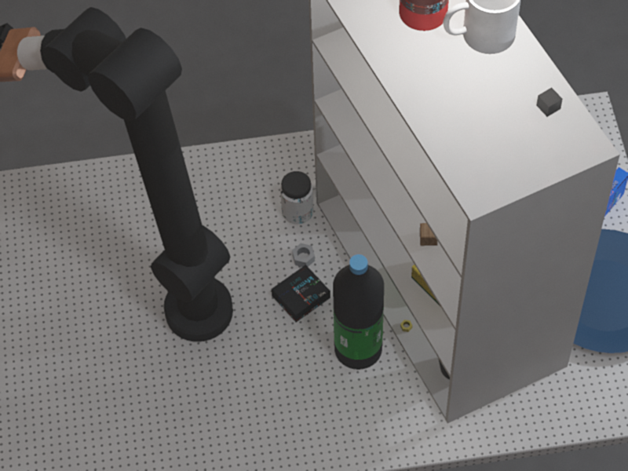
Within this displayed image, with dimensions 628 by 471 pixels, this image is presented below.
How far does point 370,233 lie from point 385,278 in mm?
171

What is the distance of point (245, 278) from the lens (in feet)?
10.04

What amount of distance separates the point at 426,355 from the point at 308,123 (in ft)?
4.55

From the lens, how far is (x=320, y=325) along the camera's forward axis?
9.853ft

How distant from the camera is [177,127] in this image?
166.63 inches

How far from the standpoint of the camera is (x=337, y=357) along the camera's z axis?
2959 mm

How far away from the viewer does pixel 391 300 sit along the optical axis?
3.02 meters

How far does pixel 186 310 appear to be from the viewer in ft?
9.66

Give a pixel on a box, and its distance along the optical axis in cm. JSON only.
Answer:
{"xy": [301, 293], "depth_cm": 300.5}

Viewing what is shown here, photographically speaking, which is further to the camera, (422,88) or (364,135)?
(364,135)

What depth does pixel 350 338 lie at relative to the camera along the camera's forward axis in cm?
285.6

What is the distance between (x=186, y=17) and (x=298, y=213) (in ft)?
4.87

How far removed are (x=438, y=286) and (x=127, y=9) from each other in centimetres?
205.4

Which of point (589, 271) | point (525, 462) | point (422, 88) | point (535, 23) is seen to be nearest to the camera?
point (422, 88)

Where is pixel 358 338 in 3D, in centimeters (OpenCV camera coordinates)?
(7.8, 18.1, 285.1)

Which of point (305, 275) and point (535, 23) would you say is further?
point (535, 23)

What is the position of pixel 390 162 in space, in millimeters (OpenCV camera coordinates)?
(121, -114, 2568)

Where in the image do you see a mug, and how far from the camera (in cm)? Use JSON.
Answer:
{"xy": [486, 24], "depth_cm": 240.4}

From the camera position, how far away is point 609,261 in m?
3.06
